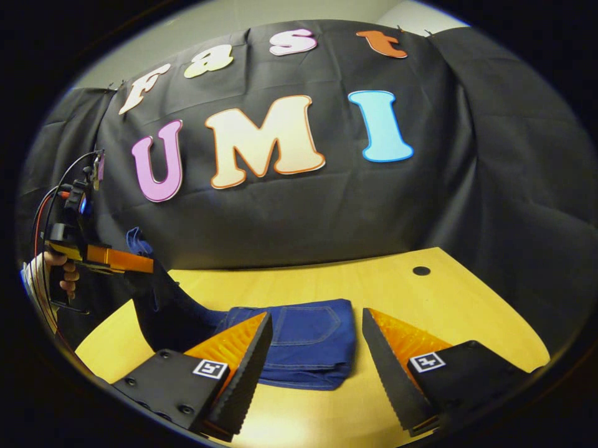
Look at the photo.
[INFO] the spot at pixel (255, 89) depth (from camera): 52.9 cm.
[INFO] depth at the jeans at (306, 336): 30.5 cm.
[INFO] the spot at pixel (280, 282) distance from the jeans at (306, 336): 29.6 cm.
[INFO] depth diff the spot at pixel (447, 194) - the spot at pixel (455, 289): 20.3 cm.
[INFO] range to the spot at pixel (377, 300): 42.8 cm.
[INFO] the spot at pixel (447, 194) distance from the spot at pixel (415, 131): 28.3 cm.
